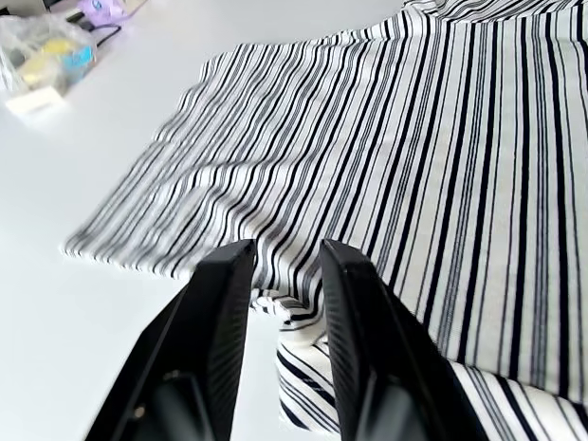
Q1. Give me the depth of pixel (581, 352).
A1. Relative to the camera, pixel (581, 352) sits at a depth of 12.6cm.

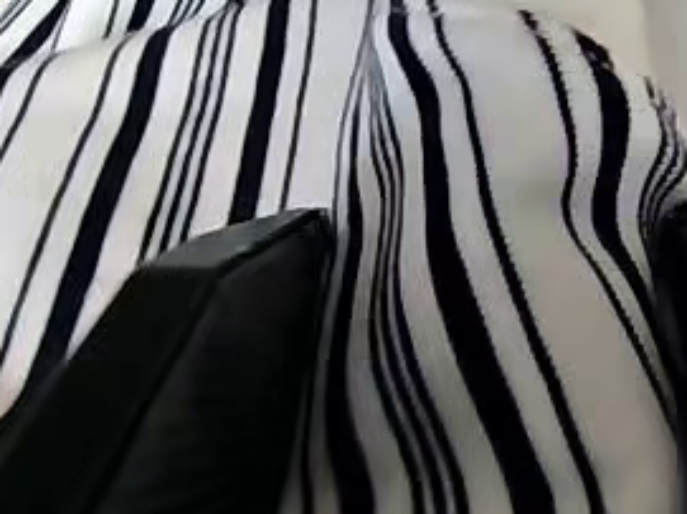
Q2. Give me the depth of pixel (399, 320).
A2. Relative to the camera, pixel (399, 320) sits at a depth of 8.8cm.

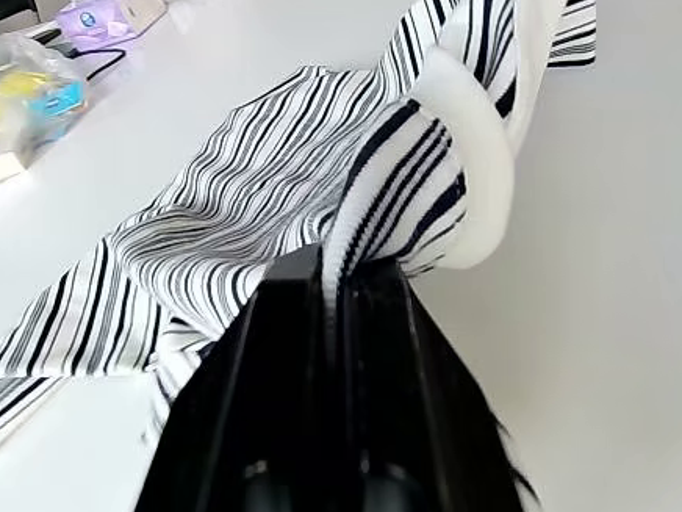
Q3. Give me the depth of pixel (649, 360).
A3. Relative to the camera, pixel (649, 360) sits at a depth of 15.5cm.

